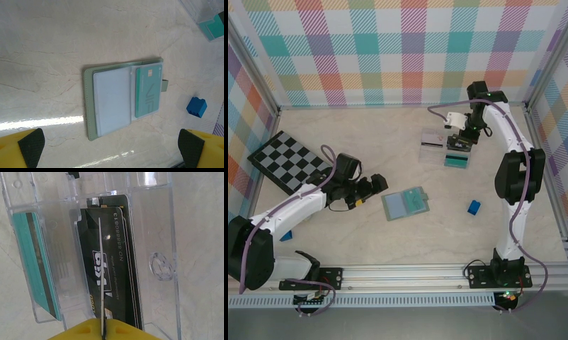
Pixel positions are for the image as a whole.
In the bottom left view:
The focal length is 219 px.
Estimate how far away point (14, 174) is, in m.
0.183
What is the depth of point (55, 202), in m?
0.194
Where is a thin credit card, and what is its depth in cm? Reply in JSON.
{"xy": [101, 277], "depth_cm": 13.3}
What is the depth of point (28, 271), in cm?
19.3
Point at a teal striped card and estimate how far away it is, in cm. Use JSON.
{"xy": [40, 265], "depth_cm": 16.7}
